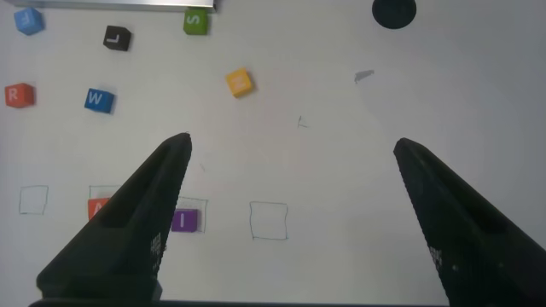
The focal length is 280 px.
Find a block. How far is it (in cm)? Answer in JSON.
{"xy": [116, 42], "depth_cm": 39.2}
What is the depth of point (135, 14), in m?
0.413
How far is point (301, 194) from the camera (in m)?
0.368
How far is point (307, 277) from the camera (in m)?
0.357
